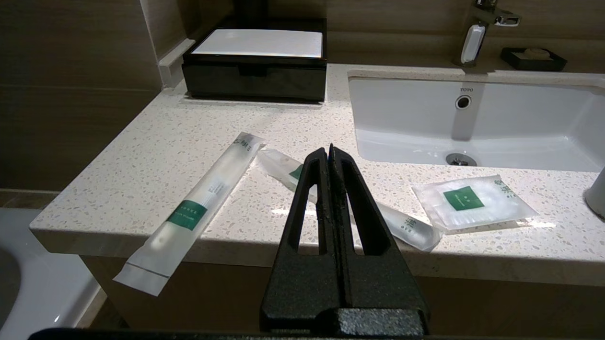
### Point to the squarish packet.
x=474, y=200

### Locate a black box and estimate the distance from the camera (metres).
x=256, y=65, 0.456 metres

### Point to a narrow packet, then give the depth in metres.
x=402, y=223, 0.284 metres

